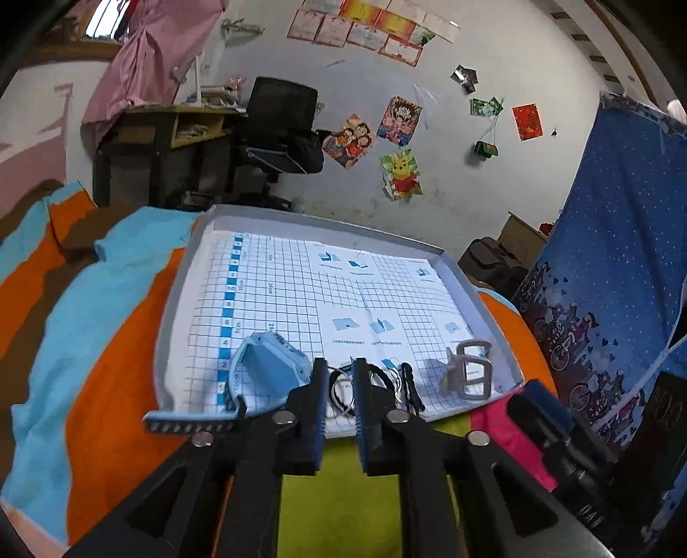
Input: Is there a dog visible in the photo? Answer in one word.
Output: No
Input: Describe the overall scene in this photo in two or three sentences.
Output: A gripper reaches toward a shallow tray lined with grid-patterned paper, which holds a few small items and rests on a colourful striped cloth. Behind it are a desk, a black office chair and a pale wall decorated with pictures and papers. A blue patterned fabric hangs on the right side.
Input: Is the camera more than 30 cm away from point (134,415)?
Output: No
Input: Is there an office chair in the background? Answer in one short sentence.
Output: Yes, a black office chair stands near the wall.
